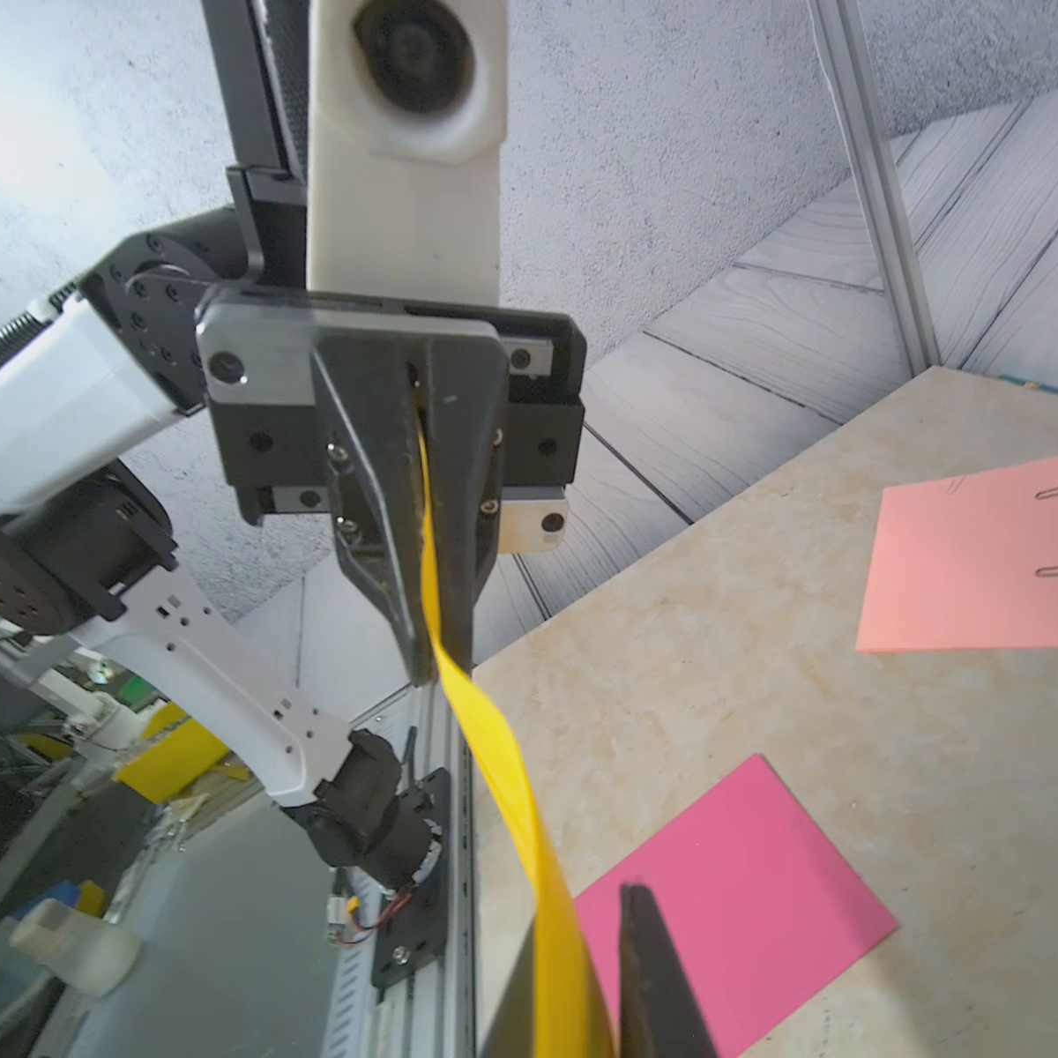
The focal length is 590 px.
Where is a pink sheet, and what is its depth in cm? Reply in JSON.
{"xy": [771, 912], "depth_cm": 37.0}
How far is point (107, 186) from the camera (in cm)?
54.1
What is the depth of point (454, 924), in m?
0.487
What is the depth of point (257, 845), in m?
0.724
